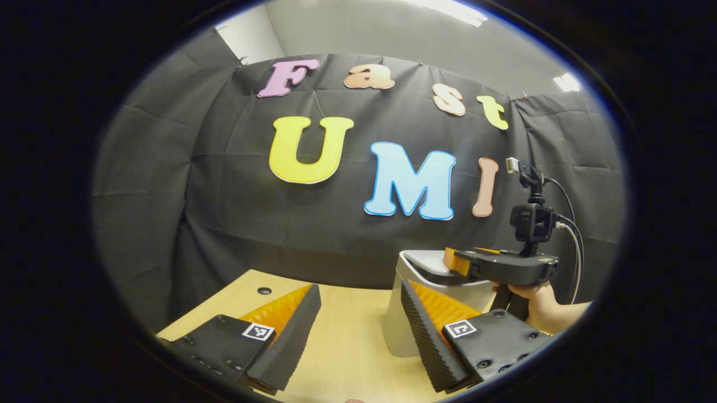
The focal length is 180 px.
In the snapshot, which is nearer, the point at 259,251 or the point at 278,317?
the point at 278,317

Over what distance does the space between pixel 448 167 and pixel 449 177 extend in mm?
52

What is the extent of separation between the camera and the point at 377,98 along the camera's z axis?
27.13 inches

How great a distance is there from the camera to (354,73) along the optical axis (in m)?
0.69

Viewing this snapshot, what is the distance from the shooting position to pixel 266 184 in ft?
2.26

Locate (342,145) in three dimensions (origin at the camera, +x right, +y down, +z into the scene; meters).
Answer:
(-0.063, -0.290, 0.693)

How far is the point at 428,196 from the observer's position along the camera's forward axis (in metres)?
0.71

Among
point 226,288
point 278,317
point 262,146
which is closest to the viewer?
point 278,317

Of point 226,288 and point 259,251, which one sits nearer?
point 226,288

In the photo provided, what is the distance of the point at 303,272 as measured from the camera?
0.73m

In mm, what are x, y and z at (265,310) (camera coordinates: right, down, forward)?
(-61, 77, 88)

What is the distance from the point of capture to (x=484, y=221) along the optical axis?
0.71m

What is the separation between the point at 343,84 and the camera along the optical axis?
68.1cm

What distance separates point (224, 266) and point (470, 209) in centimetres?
129.2

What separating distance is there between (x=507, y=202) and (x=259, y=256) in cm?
129.4

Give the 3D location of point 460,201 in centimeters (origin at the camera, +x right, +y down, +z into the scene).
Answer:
(45.8, -2.9, 70.7)

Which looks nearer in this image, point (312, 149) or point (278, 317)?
point (278, 317)

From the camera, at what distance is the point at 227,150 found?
0.68 m

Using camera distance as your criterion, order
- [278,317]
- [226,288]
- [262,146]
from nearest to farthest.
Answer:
[278,317], [226,288], [262,146]

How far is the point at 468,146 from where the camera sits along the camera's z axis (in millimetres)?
693

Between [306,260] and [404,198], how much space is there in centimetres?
51.6

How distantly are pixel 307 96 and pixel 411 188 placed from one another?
0.69m

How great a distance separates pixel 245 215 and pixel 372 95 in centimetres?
86.7
